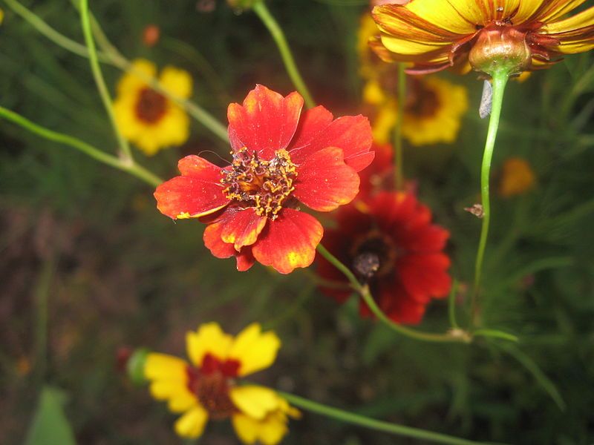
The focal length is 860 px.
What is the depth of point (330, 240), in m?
0.133
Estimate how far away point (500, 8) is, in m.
0.098
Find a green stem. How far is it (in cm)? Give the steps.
Location: (484, 180)
Edge pixels: (473, 320), (502, 71)
Size in the image = √((502 - 473)² + (320 - 71)²) = 251 px
Actual size ≈ 2.9 cm
Depth = focal length · actual size / size in the image = 860 · 2.9 / 251 = 9.9 cm
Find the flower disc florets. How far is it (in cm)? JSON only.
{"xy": [260, 181], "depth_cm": 10.7}
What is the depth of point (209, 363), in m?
0.151
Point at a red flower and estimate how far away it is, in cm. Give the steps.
Location: (272, 180)
Edge pixels: (205, 231), (365, 118)
Size in the image = √((365 - 205)² + (231 - 118)²) = 196 px
Actual size ≈ 2.4 cm
Depth = focal length · actual size / size in the image = 860 · 2.4 / 196 = 10.5 cm
